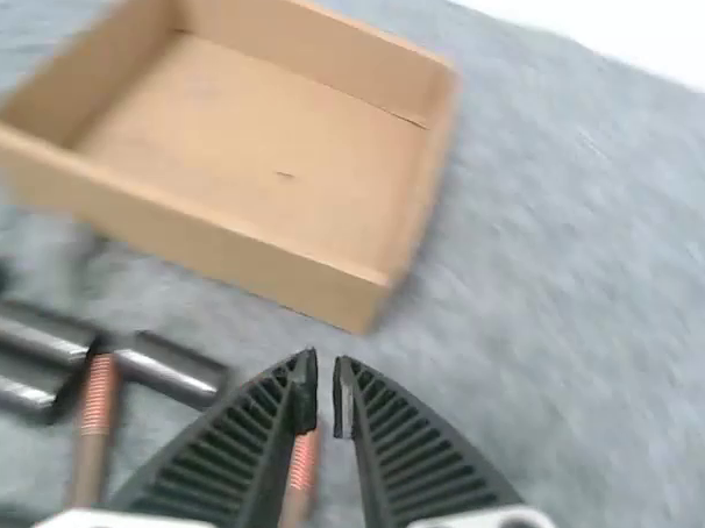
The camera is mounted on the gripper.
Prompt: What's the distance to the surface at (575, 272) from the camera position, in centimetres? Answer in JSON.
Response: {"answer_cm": 29.9}

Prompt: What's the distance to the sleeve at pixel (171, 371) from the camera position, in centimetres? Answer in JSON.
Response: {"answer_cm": 18.9}

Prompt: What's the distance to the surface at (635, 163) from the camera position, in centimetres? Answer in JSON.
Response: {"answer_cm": 38.0}

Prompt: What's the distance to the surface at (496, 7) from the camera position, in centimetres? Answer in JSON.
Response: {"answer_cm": 46.5}

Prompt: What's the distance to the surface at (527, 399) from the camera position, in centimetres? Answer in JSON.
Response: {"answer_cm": 23.6}

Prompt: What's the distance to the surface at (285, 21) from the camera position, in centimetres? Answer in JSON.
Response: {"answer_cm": 30.6}

